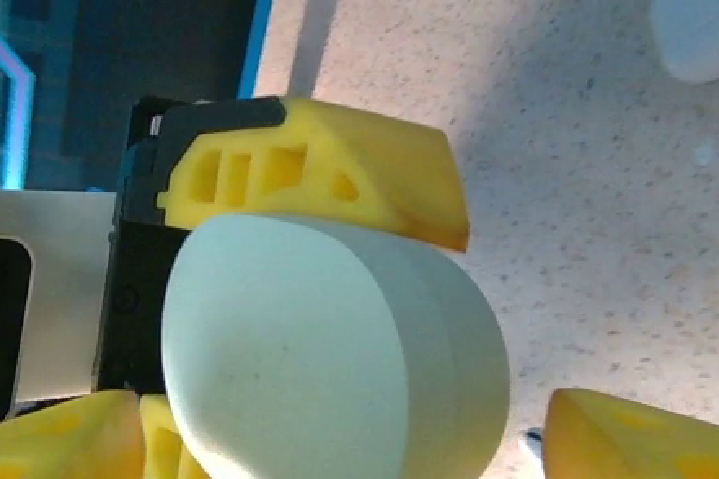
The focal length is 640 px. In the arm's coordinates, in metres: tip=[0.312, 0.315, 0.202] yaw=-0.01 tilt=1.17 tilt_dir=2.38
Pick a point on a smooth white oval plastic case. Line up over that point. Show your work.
Smooth white oval plastic case: at (336, 362)
Where the gripper would land: (342, 422)
Error right in the picture ≈ 0.017 m
Error up in the picture ≈ 0.010 m
Picture right, in the arm's axes = (cos(yaw), sin(yaw)) = (cos(-0.01), sin(-0.01)) = (1.000, -0.010)
Picture up, in the arm's axes = (-sin(yaw), cos(yaw)) = (0.010, 1.000)
Move = error right × picture right + error up × picture up = 0.017 × (1.000, -0.010) + 0.010 × (0.010, 1.000) = (0.017, 0.010) m
Goal = tip + move = (0.312, 0.315) + (0.017, 0.010) = (0.329, 0.325) m
Distance to move = √(0.017² + 0.010²) = 0.01972 m
Lined up already (within 0.02 m)? 0.01972 < 0.02, so yes
